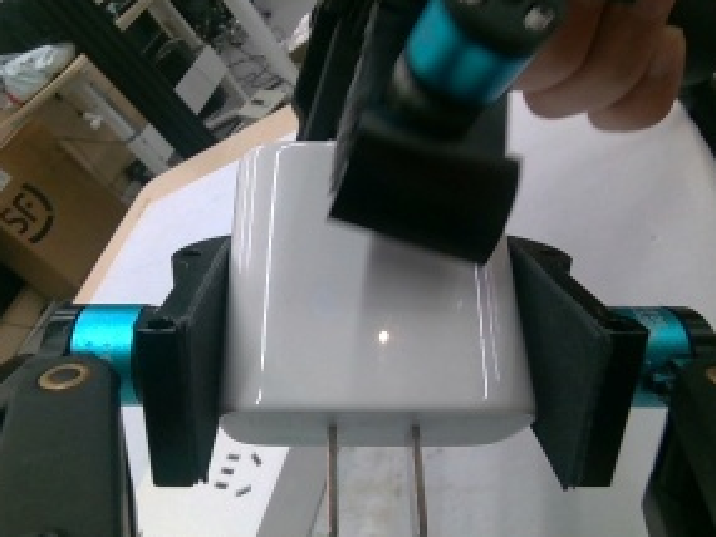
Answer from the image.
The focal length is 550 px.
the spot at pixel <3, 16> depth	103.3 in
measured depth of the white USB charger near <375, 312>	3.4 in
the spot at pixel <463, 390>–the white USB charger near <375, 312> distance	0.7 in
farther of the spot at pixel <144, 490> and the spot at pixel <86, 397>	the spot at pixel <144, 490>
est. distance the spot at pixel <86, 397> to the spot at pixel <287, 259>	1.5 in
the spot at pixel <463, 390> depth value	3.3 in
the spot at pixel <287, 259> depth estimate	3.6 in
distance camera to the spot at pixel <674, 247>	8.9 in
